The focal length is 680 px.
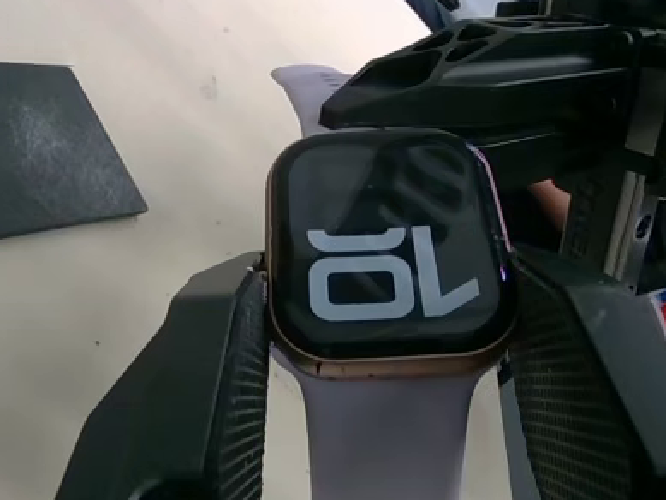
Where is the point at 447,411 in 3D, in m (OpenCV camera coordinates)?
(0.016, 0.022, 0.095)

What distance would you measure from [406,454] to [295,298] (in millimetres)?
28

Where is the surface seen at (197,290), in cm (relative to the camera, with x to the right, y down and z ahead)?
(-1.8, 0.5, 8.8)

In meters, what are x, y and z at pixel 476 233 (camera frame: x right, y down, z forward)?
(0.021, -0.002, 0.097)

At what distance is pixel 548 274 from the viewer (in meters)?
0.086

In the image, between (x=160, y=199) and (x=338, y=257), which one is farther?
(x=160, y=199)

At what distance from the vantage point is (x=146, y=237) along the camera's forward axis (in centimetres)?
21.7

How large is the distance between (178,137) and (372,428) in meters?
0.187

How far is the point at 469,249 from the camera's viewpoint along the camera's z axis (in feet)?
0.314

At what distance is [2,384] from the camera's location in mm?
158

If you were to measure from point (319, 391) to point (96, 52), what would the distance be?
0.198 metres

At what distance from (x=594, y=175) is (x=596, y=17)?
0.118 feet

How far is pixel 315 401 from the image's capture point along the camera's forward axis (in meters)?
0.094

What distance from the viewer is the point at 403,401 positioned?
0.308ft

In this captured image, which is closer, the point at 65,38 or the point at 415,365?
the point at 415,365

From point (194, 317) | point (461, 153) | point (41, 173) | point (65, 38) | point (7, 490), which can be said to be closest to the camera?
point (194, 317)

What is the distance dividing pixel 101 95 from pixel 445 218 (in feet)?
0.578

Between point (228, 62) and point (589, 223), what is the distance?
0.212 metres

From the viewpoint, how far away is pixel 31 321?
0.563 ft

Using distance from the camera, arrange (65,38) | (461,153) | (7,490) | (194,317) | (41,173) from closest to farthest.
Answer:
(194,317) → (461,153) → (7,490) → (41,173) → (65,38)

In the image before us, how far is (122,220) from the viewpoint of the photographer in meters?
0.212

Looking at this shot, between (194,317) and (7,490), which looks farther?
(7,490)

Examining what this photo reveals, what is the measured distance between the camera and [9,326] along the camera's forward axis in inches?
6.53
